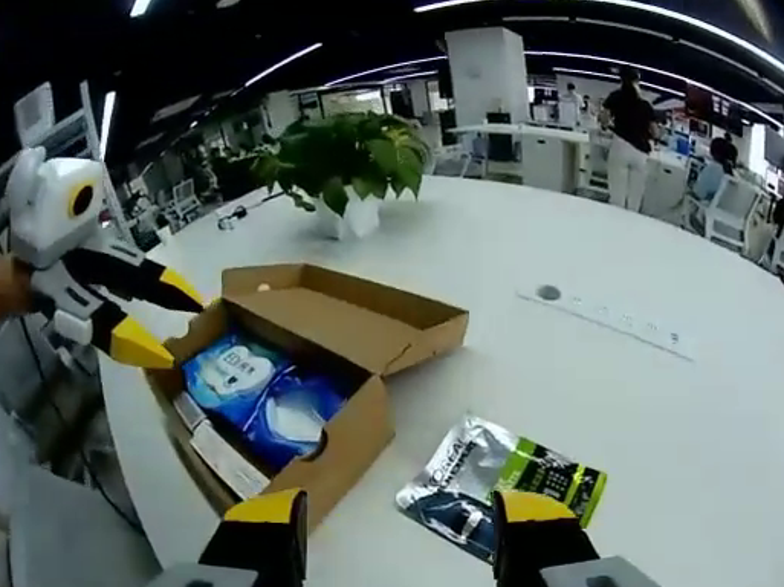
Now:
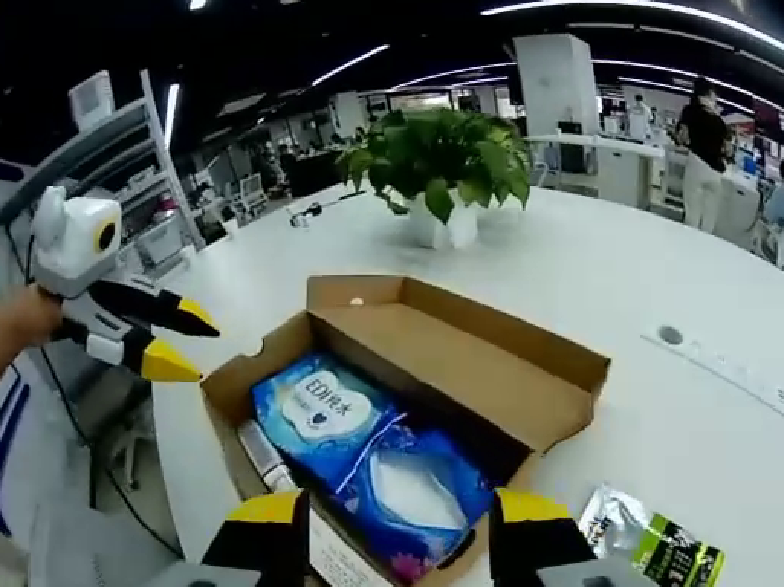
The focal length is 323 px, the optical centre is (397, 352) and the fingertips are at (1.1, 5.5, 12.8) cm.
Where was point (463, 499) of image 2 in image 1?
[330, 420]
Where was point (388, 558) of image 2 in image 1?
[272, 465]
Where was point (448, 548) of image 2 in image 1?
[313, 450]
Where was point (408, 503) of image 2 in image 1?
[291, 427]
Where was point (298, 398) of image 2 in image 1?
[218, 368]
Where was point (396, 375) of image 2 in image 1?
[289, 339]
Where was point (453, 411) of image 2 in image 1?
[327, 359]
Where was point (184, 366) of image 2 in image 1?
[149, 347]
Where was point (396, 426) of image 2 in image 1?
[288, 377]
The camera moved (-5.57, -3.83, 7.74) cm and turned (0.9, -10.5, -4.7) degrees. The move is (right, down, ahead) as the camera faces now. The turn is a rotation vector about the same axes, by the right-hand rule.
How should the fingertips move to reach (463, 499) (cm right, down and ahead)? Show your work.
Match in image 1: (330, 420)
Lens distortion: too large to triangulate
Depth ~ 19.7 cm
Right of the camera ~ 4.5 cm
Down from the camera ~ 9.8 cm
From the fingertips = (right, down, depth) - fingertips = (4.5, 9.8, 19.7) - (1.1, 5.5, 12.8) = (3.4, 4.3, 6.9) cm
Is that point where the fingertips would close? no
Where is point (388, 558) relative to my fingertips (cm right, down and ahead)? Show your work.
Match in image 1: (272, 465)
Lens distortion: too large to triangulate
Depth ~ 20.4 cm
Right of the camera ~ -0.6 cm
Down from the camera ~ 15.3 cm
From the fingertips = (right, down, depth) - fingertips = (-0.6, 15.3, 20.4) - (1.1, 5.5, 12.8) = (-1.7, 9.8, 7.6) cm
Is that point where the fingertips would close? no
